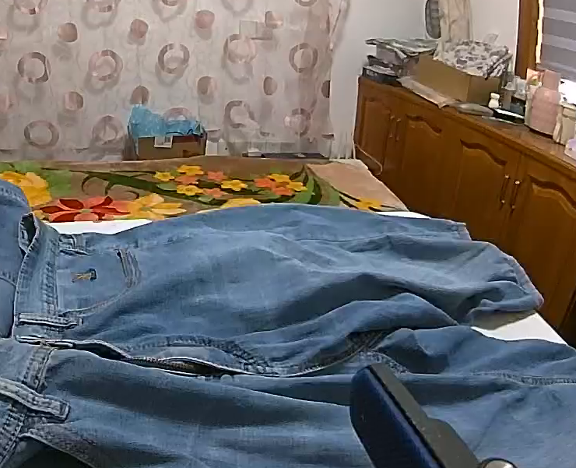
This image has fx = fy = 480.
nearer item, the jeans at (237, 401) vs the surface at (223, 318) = The jeans at (237, 401).
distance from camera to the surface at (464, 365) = 381 mm.
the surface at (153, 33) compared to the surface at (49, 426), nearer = The surface at (49, 426).
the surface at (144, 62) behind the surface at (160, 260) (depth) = 1506 mm.
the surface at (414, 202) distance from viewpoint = 2088 mm.
